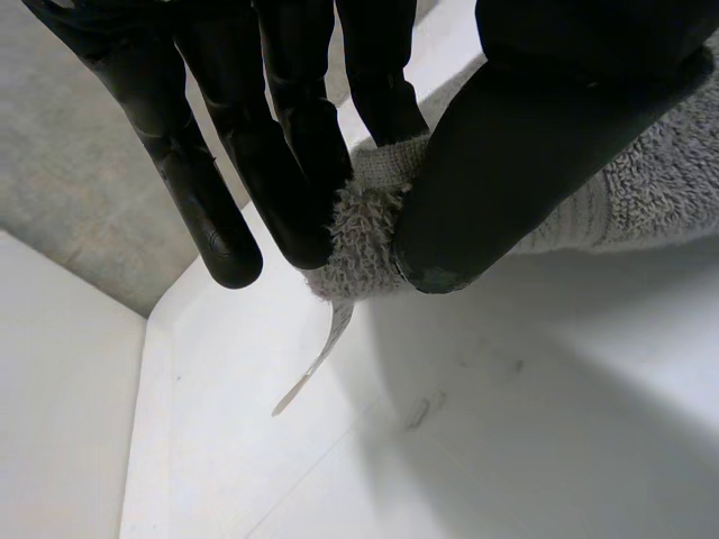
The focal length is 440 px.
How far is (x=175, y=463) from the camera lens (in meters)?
0.35

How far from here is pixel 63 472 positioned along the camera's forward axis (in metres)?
0.36

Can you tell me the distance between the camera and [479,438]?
182mm

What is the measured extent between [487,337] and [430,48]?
1.646 ft

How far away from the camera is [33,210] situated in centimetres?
61.7

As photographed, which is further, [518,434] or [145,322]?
[145,322]

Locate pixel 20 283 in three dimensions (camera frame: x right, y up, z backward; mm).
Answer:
(-413, -13, -530)

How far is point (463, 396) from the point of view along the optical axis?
7.91 inches

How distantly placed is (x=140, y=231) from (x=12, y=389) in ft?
1.07

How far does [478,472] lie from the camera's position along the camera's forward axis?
0.17 m

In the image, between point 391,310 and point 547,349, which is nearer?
point 547,349

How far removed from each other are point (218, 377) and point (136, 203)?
393 mm

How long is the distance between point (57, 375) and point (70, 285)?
0.21 metres

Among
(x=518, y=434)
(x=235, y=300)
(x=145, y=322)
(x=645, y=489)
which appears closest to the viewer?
(x=645, y=489)

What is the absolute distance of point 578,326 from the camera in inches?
7.21

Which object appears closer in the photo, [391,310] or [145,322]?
[391,310]

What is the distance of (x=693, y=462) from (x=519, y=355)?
7.3 cm

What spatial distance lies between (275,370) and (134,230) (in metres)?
0.46

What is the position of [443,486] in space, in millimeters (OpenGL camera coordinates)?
(34, -88, -180)

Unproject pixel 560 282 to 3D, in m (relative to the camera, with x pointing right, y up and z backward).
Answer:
(0.092, -0.004, -0.203)

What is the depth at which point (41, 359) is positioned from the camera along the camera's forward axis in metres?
0.45

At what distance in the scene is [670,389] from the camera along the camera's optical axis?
0.480ft

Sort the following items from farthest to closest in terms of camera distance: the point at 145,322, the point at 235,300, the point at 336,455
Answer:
1. the point at 145,322
2. the point at 235,300
3. the point at 336,455
